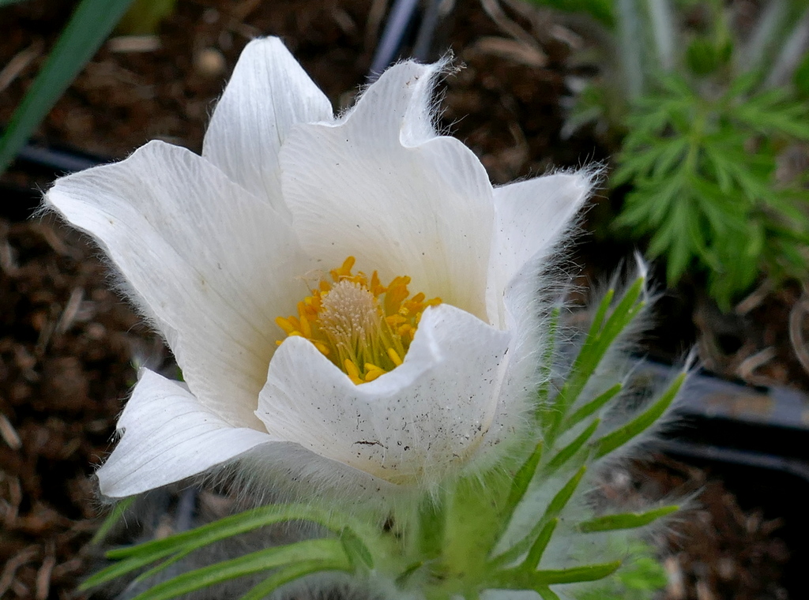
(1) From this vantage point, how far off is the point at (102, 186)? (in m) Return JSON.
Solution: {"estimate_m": 0.135}
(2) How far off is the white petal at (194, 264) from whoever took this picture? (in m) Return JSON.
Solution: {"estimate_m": 0.143}
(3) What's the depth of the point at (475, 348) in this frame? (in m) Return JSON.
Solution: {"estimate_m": 0.123}
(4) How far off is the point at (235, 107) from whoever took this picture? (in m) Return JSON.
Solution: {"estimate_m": 0.144}
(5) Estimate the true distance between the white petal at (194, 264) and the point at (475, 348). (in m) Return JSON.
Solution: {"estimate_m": 0.040}
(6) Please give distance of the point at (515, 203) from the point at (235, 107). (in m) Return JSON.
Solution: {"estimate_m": 0.038}
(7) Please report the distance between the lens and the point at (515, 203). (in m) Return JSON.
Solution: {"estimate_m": 0.131}
